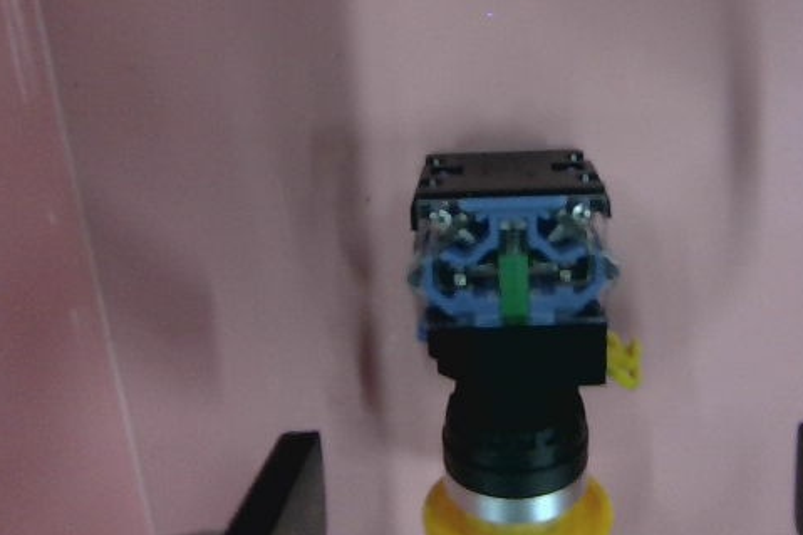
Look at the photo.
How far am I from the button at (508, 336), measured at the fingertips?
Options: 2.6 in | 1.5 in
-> 1.5 in
